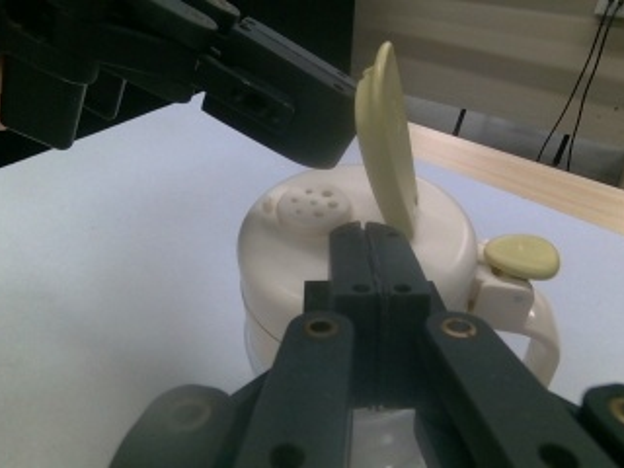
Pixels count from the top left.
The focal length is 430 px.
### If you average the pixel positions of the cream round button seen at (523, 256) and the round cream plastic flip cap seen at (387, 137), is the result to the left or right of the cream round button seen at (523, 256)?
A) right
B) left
B

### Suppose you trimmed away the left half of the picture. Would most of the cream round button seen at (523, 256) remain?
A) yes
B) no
A

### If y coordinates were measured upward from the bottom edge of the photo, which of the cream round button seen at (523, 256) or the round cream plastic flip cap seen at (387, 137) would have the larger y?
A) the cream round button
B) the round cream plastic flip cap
B

